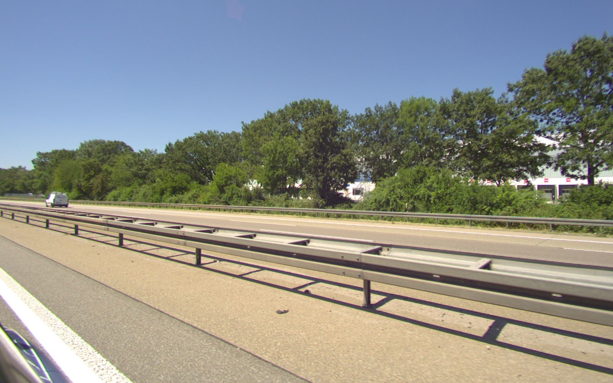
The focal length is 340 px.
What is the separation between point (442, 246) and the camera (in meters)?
10.6

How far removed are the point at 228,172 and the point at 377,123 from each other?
62.5 feet

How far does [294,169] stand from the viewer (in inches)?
1578

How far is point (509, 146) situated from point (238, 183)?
32.1 metres

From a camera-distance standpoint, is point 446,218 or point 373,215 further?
point 373,215

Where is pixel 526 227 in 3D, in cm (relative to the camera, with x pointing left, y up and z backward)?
(-1213, -191, -1877)

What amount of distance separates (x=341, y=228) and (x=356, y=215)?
764 cm

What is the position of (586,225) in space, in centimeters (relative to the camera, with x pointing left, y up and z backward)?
(-1486, -177, -1810)

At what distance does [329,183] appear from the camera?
30683mm

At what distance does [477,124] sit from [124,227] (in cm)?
3420

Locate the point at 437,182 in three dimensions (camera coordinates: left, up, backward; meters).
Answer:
(-9.59, 0.68, -25.02)

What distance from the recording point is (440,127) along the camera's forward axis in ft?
118

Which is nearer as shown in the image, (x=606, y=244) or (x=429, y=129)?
(x=606, y=244)

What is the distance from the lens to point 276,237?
12944 millimetres

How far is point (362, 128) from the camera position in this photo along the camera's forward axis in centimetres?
4110

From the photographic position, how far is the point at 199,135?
67.2 m

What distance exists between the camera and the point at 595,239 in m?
14.4

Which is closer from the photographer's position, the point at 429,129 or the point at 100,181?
the point at 429,129

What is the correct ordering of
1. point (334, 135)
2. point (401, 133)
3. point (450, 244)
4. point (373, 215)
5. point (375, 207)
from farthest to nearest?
1. point (401, 133)
2. point (334, 135)
3. point (375, 207)
4. point (373, 215)
5. point (450, 244)

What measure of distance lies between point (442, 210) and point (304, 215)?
1245 centimetres

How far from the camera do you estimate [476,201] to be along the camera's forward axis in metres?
22.3

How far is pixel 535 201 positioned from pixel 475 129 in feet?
47.1

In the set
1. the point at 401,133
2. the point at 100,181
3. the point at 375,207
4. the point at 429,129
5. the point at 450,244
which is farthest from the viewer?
the point at 100,181
